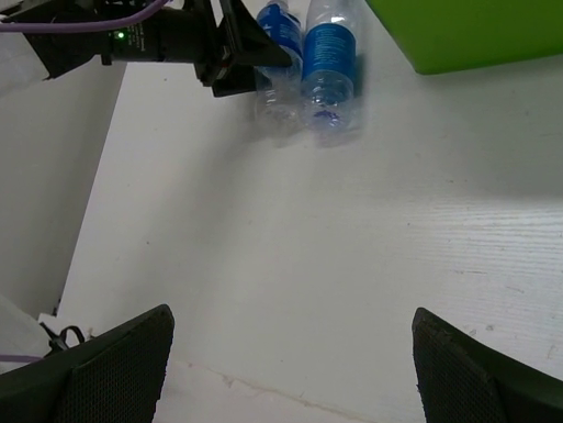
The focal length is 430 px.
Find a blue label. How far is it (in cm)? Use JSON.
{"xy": [329, 43], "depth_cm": 48.9}
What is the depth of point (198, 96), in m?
0.71
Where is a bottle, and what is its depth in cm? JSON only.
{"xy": [333, 19], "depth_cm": 50.4}
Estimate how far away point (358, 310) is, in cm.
45.3
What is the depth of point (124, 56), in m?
0.46
